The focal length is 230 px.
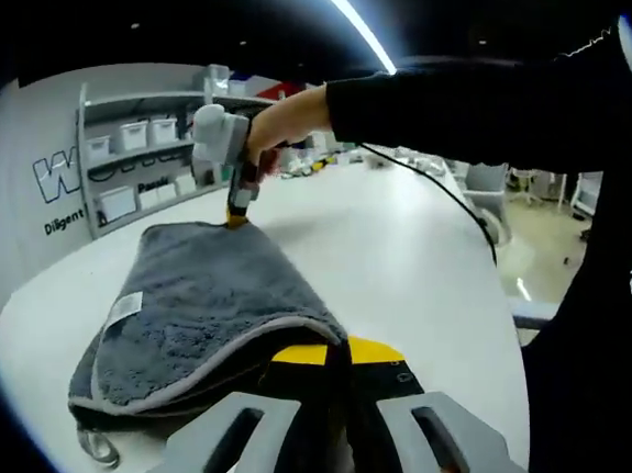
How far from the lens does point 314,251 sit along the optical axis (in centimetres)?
26.0

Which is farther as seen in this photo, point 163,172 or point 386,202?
point 163,172

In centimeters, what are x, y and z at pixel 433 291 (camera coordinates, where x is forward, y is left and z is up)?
(15.9, -9.0, -4.3)

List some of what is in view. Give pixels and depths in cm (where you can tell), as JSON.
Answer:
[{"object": "counter", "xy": [396, 248], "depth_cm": 23.9}, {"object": "towel", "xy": [203, 303]}]

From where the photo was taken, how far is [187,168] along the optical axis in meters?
2.38

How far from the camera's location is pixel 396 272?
0.19 m

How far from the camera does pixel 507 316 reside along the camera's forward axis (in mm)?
110

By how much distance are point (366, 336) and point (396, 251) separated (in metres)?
0.12

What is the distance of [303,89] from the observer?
444.4cm

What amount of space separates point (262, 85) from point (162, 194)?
9.652 feet

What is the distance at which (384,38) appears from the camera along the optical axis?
2.86 metres

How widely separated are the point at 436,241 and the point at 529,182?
442.4cm

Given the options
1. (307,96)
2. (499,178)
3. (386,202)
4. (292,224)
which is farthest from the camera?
(499,178)

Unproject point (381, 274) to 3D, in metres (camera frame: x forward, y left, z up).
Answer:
(0.195, -0.057, -0.034)

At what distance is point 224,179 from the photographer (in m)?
2.97

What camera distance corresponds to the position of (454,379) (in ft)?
0.28

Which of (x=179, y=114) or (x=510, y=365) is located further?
(x=179, y=114)

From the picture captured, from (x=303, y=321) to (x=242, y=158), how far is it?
0.793 feet
